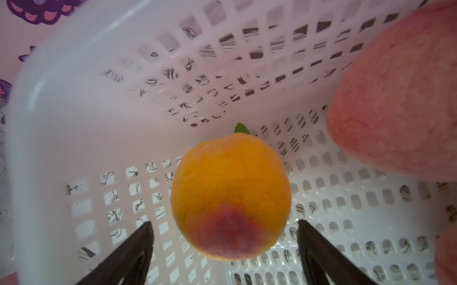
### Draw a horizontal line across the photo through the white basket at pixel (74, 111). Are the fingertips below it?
yes

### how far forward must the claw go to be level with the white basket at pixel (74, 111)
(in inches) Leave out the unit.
0.5

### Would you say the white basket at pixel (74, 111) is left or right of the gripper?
left

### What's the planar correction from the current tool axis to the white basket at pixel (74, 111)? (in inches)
left: 2.9 / up: 2.5

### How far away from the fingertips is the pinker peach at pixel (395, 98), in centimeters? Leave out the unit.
9.8

